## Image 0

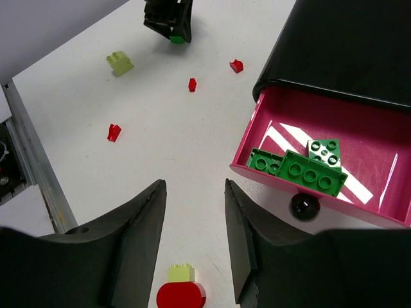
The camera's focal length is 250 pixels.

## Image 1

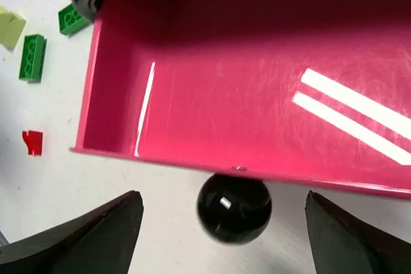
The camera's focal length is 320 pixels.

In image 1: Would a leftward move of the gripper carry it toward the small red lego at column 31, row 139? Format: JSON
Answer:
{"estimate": true}
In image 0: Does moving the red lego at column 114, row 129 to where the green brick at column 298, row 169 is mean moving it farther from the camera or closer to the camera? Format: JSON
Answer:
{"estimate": "closer"}
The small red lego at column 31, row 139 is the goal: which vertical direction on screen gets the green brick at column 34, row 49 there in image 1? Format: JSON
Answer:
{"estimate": "down"}
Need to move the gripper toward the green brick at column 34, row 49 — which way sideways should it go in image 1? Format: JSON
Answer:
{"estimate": "left"}
